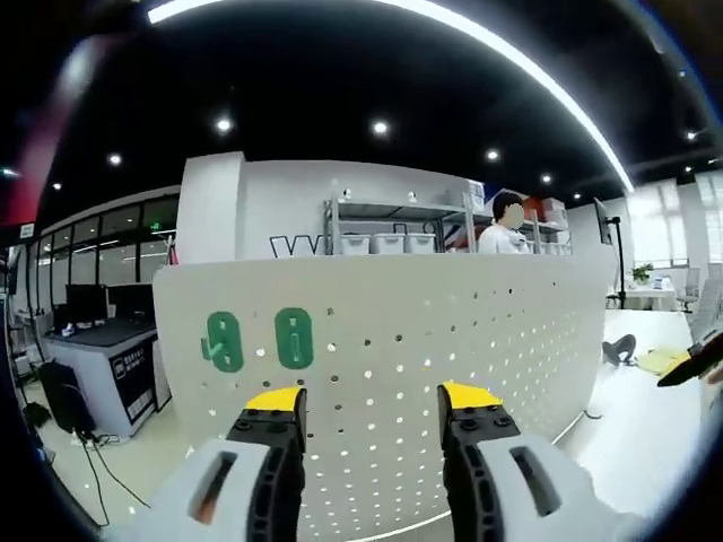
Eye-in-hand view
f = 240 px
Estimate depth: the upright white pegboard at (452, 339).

About 0.19 m.

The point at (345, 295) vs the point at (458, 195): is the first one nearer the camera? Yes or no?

Yes.

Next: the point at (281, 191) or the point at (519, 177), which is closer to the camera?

The point at (281, 191).

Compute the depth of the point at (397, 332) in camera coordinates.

About 0.18 m.

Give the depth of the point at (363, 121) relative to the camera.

About 2.30 m.

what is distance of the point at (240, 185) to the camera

About 2.16 m.

